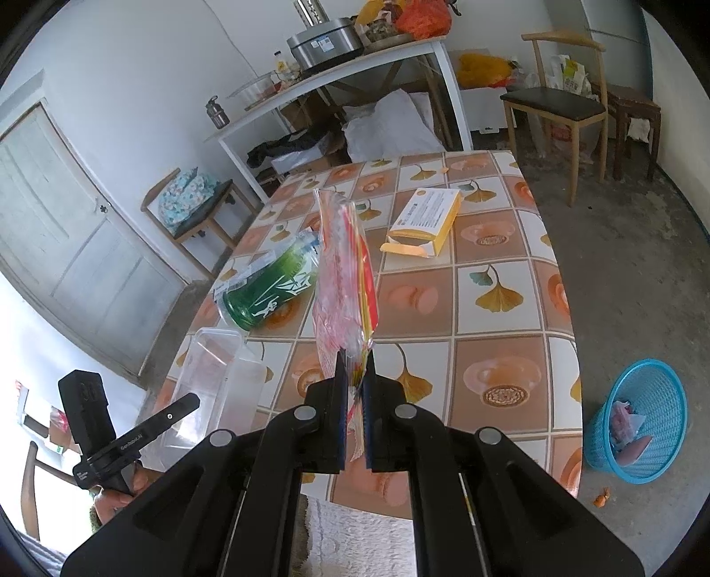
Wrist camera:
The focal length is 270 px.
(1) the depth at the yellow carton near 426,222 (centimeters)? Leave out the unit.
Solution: 34.5
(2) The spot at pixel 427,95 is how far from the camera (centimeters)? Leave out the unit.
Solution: 116.7
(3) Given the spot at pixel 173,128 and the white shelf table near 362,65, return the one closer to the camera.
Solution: white shelf table near 362,65
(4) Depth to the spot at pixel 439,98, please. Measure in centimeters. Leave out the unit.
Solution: 126.2
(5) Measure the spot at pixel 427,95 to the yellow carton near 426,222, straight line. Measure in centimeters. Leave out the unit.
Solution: 132.2
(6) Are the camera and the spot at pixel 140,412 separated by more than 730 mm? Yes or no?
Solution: Yes
